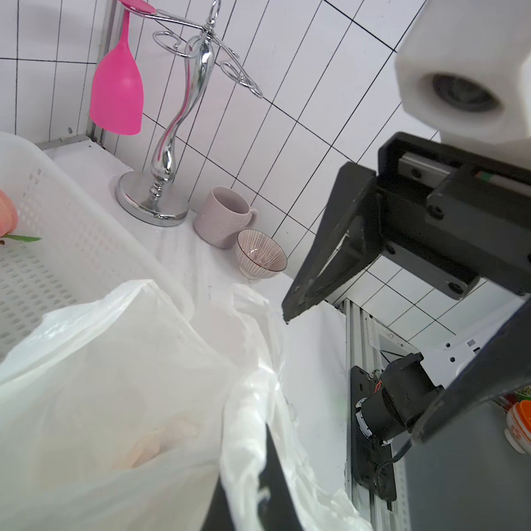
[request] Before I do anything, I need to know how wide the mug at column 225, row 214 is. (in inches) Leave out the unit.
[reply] 3
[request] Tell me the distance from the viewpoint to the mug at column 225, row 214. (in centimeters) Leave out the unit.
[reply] 58
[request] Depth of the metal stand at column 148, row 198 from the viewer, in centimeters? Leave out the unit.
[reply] 60
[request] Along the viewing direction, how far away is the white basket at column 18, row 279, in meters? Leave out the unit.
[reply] 0.37
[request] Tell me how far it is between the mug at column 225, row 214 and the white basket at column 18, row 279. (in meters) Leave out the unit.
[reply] 0.34
